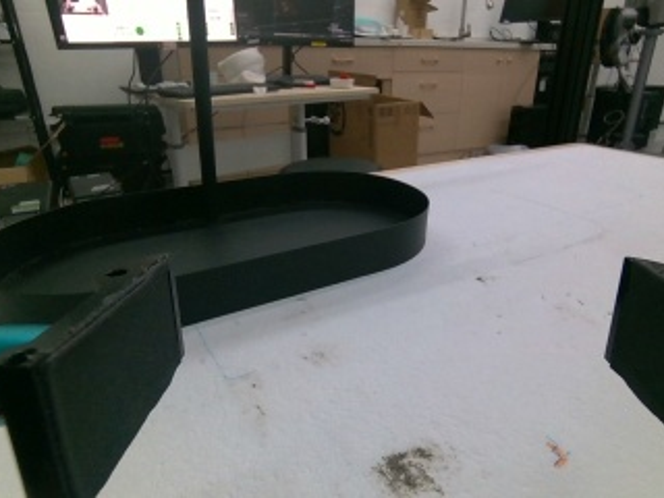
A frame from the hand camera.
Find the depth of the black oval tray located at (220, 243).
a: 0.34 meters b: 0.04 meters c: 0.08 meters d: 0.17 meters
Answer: a
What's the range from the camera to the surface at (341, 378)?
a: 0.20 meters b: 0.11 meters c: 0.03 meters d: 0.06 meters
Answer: a
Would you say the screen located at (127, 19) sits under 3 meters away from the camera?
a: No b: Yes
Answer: b
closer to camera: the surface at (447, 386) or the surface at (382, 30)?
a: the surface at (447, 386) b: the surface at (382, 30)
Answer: a
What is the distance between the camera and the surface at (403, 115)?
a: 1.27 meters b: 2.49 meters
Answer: b
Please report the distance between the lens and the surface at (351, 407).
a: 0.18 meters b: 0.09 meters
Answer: a
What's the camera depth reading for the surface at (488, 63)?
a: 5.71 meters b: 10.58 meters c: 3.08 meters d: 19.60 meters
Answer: c
